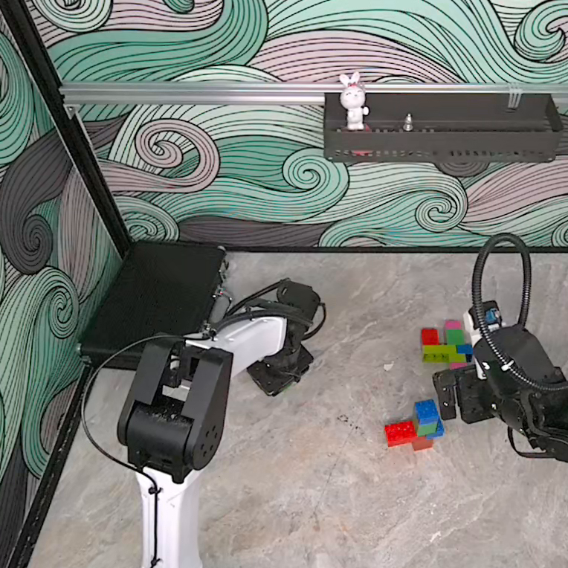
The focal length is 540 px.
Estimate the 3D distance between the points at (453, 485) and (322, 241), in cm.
62.5
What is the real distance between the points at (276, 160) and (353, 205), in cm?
19.2
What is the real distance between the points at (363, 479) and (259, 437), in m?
0.196
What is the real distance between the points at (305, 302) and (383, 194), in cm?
40.7
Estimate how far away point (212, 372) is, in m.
0.556
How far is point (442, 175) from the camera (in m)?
1.143
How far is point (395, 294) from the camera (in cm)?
116.3
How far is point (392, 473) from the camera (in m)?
0.908
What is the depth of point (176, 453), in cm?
54.5
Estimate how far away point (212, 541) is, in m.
0.834
